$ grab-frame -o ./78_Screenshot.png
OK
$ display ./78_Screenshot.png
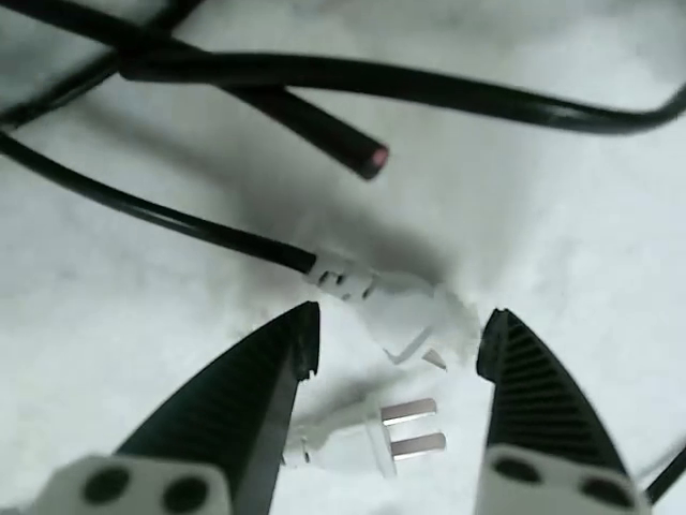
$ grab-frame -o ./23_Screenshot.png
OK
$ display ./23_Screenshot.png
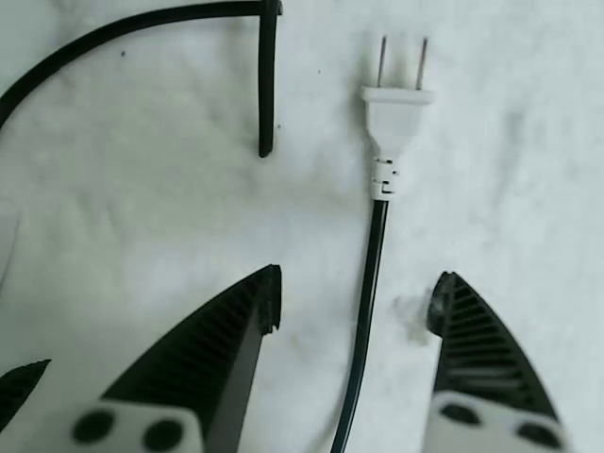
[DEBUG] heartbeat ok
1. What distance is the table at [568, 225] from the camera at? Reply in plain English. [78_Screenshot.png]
The camera is 13.0 centimeters from the table at [568, 225].
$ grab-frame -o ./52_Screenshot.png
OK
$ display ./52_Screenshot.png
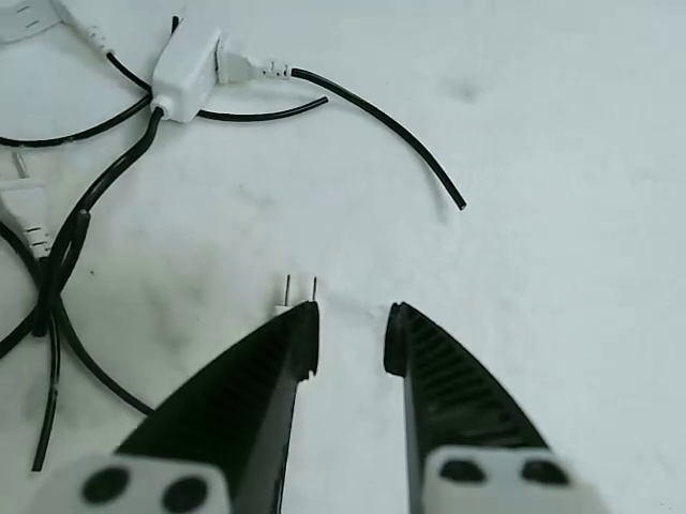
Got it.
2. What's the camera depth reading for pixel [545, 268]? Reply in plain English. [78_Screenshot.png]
I'd say 13.4 centimeters.
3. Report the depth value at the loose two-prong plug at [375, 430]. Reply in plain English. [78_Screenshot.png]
Maybe 14.1 centimeters.
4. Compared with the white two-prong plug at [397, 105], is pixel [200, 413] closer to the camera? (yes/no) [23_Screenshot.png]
yes
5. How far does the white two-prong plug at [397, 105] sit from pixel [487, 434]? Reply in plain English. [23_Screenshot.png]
It's about 10.5 centimeters.
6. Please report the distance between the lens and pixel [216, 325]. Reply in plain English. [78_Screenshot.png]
I'd say 12.6 centimeters.
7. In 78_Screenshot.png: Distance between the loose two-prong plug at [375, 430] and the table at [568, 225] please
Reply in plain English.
I'd say 7.9 centimeters.
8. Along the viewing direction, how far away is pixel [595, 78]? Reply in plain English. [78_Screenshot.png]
Roughly 11.5 centimeters from the viewpoint.
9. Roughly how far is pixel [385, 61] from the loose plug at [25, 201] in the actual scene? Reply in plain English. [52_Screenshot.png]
Around 21.0 centimeters, point to point.
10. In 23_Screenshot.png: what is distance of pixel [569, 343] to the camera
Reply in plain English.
Looks like 16.5 centimeters.
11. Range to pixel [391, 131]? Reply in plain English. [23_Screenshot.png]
It's 14.6 centimeters away.
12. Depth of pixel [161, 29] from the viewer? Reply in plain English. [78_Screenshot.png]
The camera is 9.7 centimeters from pixel [161, 29].
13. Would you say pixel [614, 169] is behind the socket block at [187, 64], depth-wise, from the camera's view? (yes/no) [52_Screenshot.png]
yes
